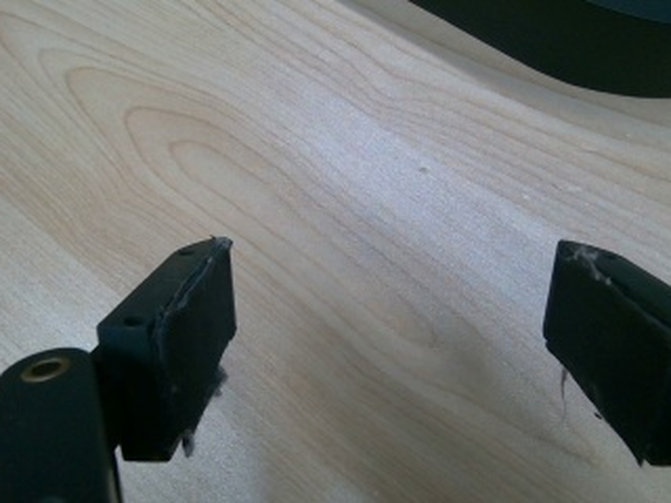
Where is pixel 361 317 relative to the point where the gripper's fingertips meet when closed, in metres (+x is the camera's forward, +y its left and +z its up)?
(0.017, 0.005, -0.012)

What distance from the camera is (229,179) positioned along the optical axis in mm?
146

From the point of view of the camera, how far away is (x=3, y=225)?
147 millimetres

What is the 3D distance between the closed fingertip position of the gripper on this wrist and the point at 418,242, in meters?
0.027

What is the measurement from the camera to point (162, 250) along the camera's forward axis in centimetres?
14.0

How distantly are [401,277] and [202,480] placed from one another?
76 mm

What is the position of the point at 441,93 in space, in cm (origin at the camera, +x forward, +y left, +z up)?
(15.0, -3.5, 5.3)

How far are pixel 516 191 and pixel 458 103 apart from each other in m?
0.036

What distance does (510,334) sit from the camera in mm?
124

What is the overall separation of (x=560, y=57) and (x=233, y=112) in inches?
4.20

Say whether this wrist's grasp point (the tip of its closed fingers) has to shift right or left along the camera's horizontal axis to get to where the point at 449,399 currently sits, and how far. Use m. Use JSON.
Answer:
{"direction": "right", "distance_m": 0.018}

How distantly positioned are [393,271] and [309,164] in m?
0.044

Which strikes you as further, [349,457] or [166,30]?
[166,30]

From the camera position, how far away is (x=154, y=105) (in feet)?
0.514

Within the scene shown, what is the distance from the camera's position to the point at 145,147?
0.152 m

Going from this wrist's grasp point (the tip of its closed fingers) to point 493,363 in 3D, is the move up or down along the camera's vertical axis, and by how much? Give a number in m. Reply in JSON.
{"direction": "down", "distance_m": 0.024}

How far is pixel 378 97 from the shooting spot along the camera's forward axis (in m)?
0.151

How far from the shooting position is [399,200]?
0.456 ft

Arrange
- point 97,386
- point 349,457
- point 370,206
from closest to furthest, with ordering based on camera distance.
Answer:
point 97,386, point 349,457, point 370,206

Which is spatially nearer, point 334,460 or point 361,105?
point 334,460

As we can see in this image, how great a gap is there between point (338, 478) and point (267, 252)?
0.065 metres

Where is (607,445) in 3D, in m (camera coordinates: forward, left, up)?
(0.114, -0.070, -0.050)

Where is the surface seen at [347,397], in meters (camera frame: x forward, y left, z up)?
(0.123, -0.003, -0.039)

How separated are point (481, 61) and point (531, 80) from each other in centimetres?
1.8

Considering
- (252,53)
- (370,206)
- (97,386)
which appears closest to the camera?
(97,386)

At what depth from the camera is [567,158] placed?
13.9 cm

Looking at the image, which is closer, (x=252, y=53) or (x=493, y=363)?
(x=493, y=363)
